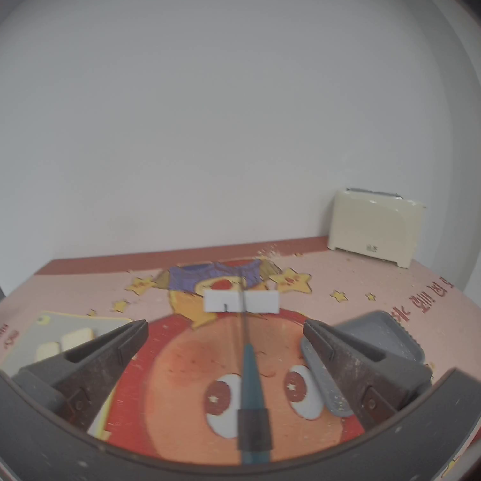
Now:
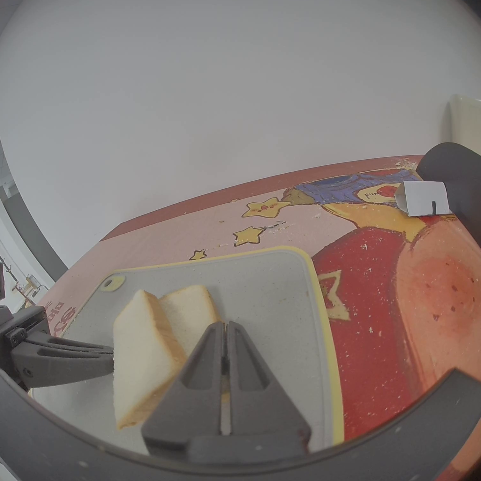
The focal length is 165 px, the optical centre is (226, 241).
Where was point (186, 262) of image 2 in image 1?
[84, 316]
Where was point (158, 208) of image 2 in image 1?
[82, 256]
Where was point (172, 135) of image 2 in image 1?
[98, 205]
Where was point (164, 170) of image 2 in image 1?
[90, 230]
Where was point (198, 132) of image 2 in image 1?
[116, 209]
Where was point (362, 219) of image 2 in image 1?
[179, 307]
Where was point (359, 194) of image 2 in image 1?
[197, 285]
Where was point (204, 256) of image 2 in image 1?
[95, 314]
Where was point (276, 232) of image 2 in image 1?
[133, 307]
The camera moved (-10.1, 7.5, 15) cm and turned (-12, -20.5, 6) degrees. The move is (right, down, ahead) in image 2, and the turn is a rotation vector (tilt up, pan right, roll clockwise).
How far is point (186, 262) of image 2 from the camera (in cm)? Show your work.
Same point in image 1: (84, 316)
Lens distortion: too large to triangulate
Depth ≈ 16.7 cm
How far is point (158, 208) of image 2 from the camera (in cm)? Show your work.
Same point in image 1: (82, 256)
Lens distortion: too large to triangulate
Depth ≈ 44.2 cm
